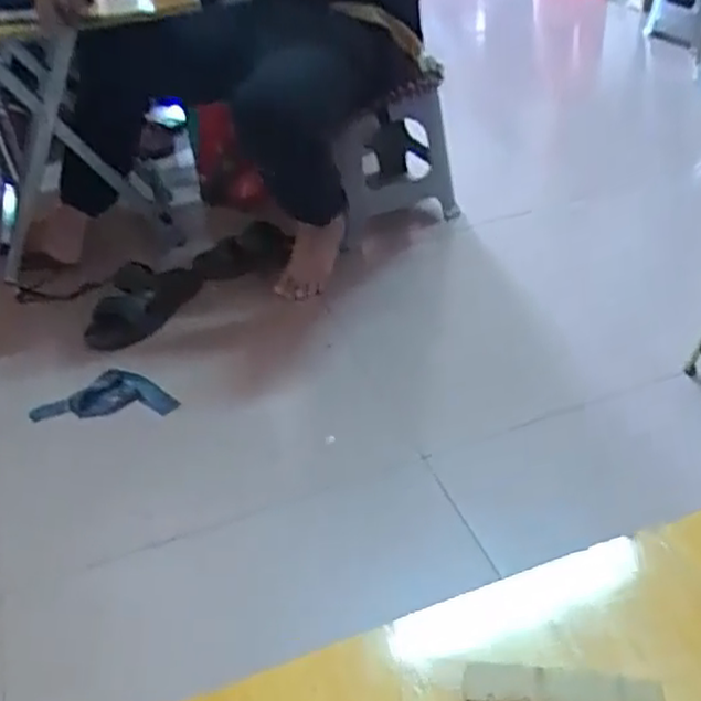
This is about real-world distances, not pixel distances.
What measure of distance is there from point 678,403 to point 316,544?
69.1 centimetres

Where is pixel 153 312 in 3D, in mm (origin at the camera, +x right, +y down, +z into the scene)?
(-387, -71, 1627)

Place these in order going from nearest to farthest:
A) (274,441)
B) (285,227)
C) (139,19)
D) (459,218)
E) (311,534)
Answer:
(311,534), (274,441), (139,19), (285,227), (459,218)

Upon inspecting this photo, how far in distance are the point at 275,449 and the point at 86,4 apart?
74.1cm

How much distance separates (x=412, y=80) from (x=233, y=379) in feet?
2.319

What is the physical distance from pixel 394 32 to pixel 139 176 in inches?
26.59

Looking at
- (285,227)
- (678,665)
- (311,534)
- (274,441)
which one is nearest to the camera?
(678,665)

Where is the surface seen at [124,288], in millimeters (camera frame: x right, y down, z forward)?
(-439, -117, 1610)

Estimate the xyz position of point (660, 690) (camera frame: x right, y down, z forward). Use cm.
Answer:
(13.6, 14.9, 33.8)

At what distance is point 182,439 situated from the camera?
4.417 ft

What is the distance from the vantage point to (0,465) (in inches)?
52.19

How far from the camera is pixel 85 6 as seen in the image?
51.13 inches

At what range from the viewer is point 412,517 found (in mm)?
1256

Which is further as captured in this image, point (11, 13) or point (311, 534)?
point (11, 13)

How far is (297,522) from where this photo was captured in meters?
1.230

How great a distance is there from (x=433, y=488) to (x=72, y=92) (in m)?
1.228

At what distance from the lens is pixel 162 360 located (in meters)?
1.571

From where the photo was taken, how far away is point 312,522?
1228 millimetres

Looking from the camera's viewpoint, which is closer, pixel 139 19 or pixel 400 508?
pixel 400 508

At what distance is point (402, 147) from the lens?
214.2 centimetres

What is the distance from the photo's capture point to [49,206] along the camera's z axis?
5.833 feet

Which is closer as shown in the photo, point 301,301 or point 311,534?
point 311,534

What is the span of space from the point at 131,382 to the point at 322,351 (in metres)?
0.358
